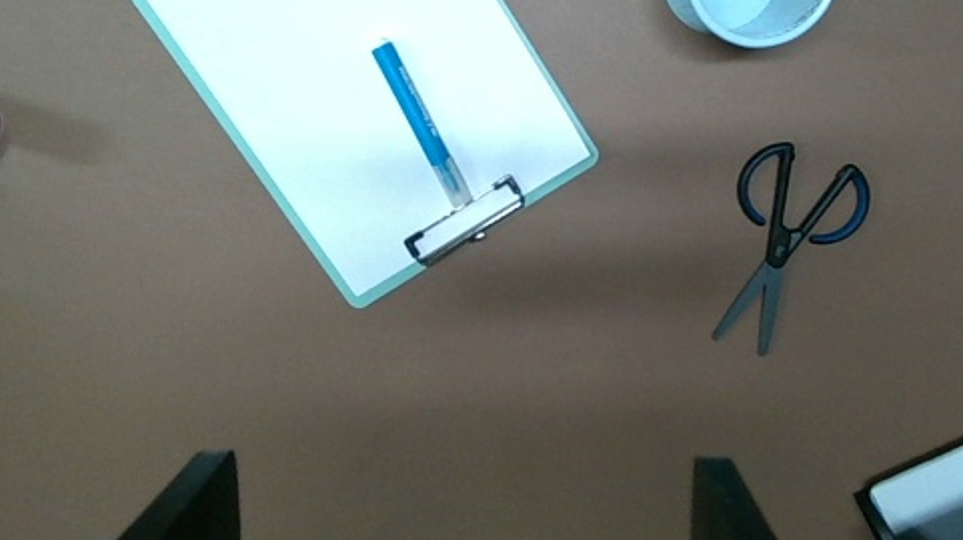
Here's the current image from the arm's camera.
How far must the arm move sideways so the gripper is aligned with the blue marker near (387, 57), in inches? 3.2 in to the left
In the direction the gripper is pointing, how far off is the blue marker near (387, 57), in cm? 39.4 cm
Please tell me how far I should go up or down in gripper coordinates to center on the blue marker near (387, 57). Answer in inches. 4.4 in up
